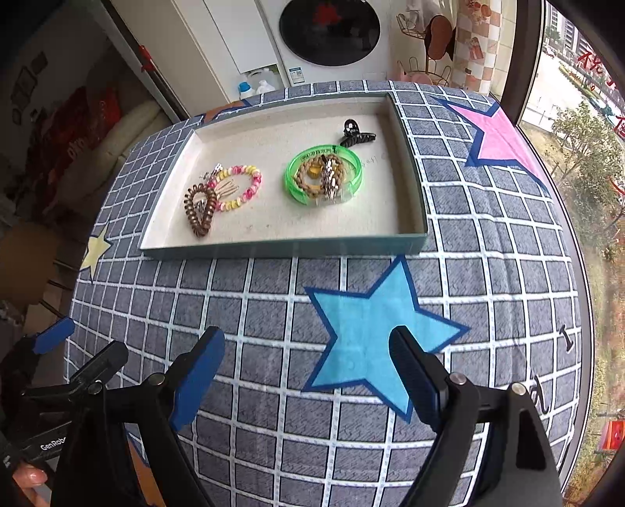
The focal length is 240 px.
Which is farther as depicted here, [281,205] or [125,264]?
[125,264]

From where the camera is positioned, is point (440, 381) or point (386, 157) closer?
point (440, 381)

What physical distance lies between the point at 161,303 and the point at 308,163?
0.217 m

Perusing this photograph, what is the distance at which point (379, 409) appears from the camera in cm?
15.2

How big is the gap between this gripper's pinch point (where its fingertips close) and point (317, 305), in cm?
6.5

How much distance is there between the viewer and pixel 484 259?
17.0 cm

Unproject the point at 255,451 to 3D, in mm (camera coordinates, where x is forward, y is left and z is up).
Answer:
(157, 43, -157)

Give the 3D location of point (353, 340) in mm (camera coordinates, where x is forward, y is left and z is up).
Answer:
(177, -36, -57)

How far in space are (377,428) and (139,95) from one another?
1604mm

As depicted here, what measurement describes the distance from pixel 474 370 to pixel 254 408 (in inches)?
7.17

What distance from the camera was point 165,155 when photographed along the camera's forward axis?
0.353 m

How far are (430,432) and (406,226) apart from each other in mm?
175

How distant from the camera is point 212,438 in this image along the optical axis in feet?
0.547

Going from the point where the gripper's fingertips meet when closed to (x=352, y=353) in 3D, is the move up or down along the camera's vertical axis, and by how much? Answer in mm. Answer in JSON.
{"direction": "down", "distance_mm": 31}

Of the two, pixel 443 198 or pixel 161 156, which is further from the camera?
pixel 161 156

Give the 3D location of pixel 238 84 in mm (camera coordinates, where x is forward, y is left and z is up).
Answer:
(1037, 383, 1038)

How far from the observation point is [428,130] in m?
0.236

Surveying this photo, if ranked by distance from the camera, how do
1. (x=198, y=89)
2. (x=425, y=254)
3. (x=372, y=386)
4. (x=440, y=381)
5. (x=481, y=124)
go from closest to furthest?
(x=440, y=381), (x=372, y=386), (x=425, y=254), (x=481, y=124), (x=198, y=89)

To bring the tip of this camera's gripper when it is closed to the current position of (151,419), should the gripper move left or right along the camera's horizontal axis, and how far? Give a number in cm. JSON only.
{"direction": "left", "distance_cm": 4.9}

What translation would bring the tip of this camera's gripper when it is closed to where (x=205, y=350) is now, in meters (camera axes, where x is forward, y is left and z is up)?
(-0.038, 0.044, 0.001)

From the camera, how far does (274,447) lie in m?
0.156

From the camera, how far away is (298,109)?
27.0 centimetres

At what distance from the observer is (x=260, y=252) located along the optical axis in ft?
0.682

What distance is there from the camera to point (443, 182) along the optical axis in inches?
8.11

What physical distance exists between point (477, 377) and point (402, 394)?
6.5 cm

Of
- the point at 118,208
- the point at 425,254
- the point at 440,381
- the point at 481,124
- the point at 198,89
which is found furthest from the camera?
the point at 198,89

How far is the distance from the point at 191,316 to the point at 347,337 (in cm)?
15.1
